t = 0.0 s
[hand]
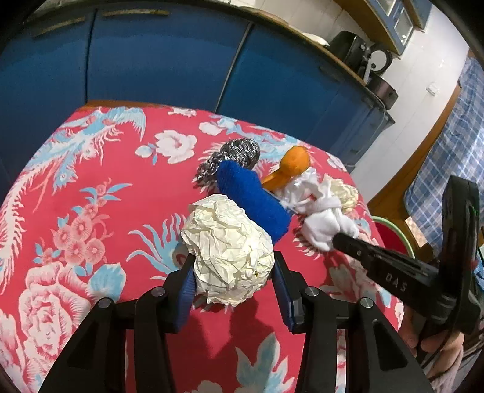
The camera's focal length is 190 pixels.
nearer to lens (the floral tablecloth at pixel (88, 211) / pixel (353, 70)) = the floral tablecloth at pixel (88, 211)
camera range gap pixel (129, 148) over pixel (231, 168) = 4 centimeters
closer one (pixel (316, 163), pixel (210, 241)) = pixel (210, 241)
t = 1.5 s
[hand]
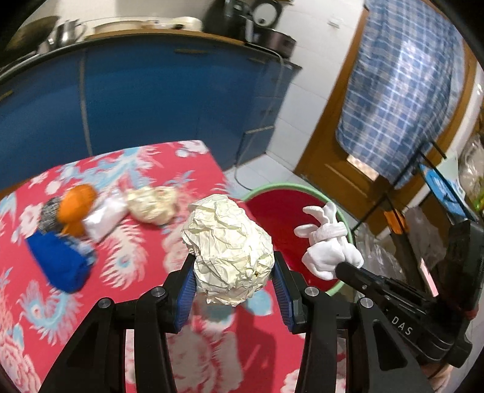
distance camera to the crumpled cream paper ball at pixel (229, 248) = 9 centimeters
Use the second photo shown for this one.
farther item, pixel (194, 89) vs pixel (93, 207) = pixel (194, 89)
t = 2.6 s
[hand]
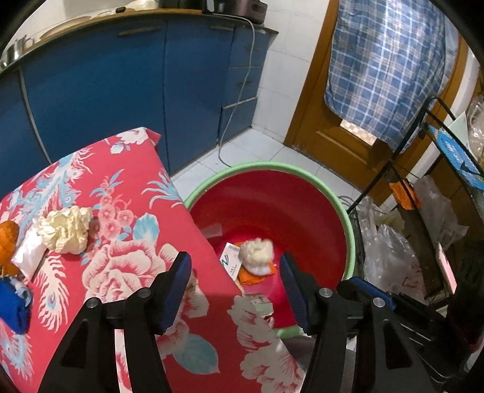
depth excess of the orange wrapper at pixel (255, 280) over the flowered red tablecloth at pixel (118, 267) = 26 centimeters
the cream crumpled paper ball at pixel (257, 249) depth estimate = 39 centimeters
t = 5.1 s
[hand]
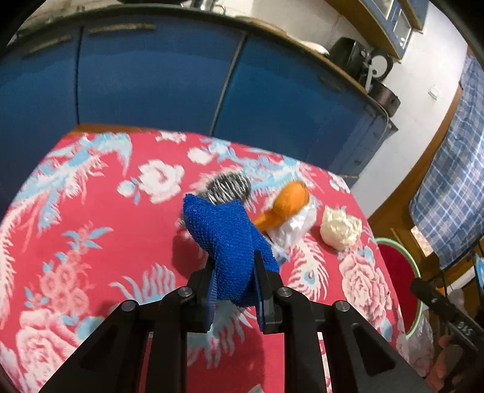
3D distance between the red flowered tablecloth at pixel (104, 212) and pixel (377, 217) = 154 centimeters
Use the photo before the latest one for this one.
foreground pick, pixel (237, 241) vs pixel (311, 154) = pixel (237, 241)
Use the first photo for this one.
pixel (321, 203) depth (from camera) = 19 centimeters
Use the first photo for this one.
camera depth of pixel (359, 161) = 127 centimeters
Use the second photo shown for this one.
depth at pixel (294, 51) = 99 centimeters
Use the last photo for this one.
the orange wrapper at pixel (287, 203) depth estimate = 16 centimeters
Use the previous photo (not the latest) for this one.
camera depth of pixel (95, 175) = 20 centimeters
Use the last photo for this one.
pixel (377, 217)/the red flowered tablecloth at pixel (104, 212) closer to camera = the red flowered tablecloth at pixel (104, 212)
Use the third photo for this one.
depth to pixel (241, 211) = 37 centimeters
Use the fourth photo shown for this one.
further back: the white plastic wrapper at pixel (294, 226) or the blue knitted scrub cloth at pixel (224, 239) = the white plastic wrapper
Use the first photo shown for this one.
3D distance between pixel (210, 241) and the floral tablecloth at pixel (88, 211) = 13 centimeters
